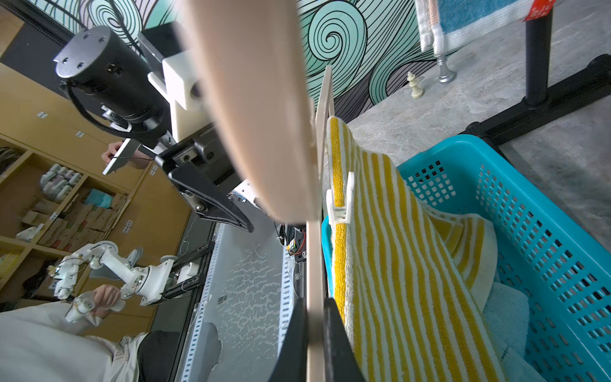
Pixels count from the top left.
<question>nearer the camera? the point at <536, 229> or the point at <270, 347>
Use a full sentence.</question>
<answer>Weighing the point at <536, 229> against the point at <270, 347> for camera distance, the nearer is the point at <536, 229>.</answer>
<question>Along the viewing direction, how far away is the point at <127, 99> (inches)? A rough figure will do. Use a full sentence.</question>
<answer>The point at <127, 99> lies at roughly 8 inches from the camera.</answer>
<question>i need the depth for the point at <327, 18>
Report lengths in inches. A rough figure will do. Use a full sentence.</question>
<answer>The z-distance from the camera to the point at <327, 18> is 19 inches.</answer>
<question>Compared with the point at <553, 79>, is the point at <453, 105> closer to the camera? Yes or no?</question>
<answer>no</answer>
<question>What's the distance to the point at <511, 323> from the camera position (inches)? A rough figure will do. Use a full sentence.</question>
<answer>From where the picture was taken, the point at <511, 323> is about 9 inches away.</answer>
